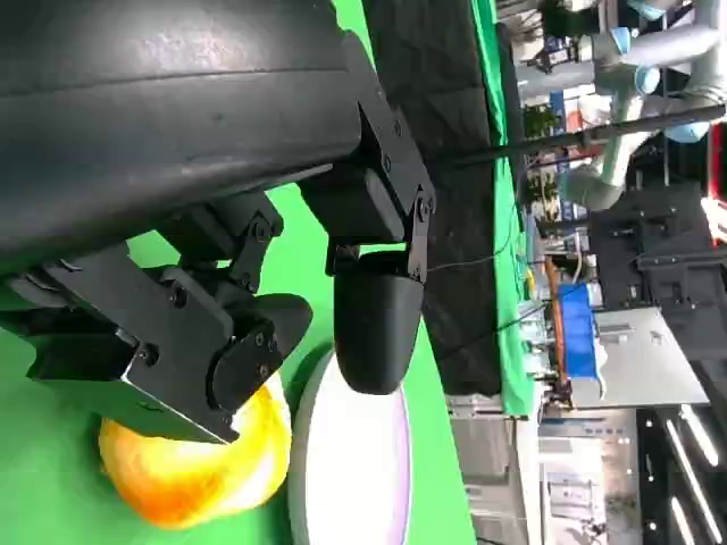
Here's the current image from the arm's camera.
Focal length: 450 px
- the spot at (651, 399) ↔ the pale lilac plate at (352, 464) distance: 50.9 inches
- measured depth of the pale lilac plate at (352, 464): 13.7 inches
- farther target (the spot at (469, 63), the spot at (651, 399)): The spot at (651, 399)
